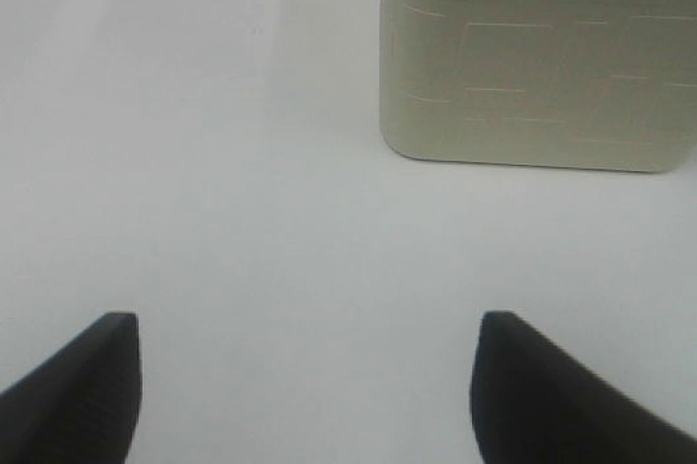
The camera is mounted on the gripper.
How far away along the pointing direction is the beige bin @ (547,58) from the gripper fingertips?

~27.2 centimetres

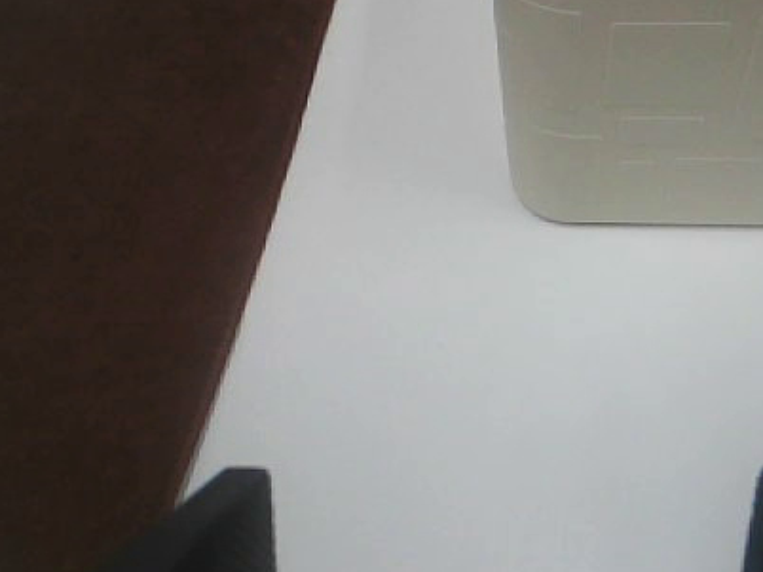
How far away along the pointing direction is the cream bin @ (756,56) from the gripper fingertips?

~27.9 centimetres

